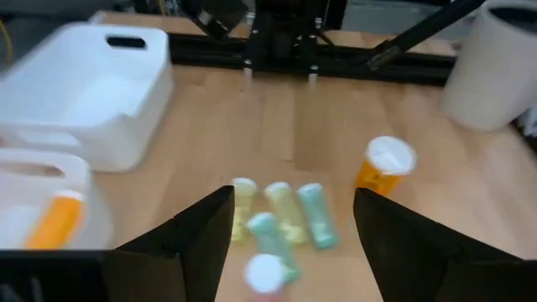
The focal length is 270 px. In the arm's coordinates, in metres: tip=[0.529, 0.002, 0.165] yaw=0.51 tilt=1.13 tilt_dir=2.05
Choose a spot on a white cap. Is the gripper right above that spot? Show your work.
White cap: pixel (268, 270)
Spot straight below the gripper: (275, 289)
Error right in the image ≈ -0.006 m
Error up in the image ≈ 0.012 m
Image right, in the arm's axes = (cos(yaw), sin(yaw)) = (cos(0.51), sin(0.51)) = (0.873, 0.488)
Image up, in the arm's axes = (-sin(yaw), cos(yaw)) = (-0.488, 0.873)
Move = error right × image right + error up × image up = -0.006 × (0.873, 0.488) + 0.012 × (-0.488, 0.873) = (-0.011, 0.008) m
New position = tip + move = (0.529, 0.002) + (-0.011, 0.008) = (0.518, 0.010) m
Distance to move = √((-0.011)² + 0.008²) = 0.014 m
Lined up (within 0.02 m)? 0.014 < 0.02, so yes
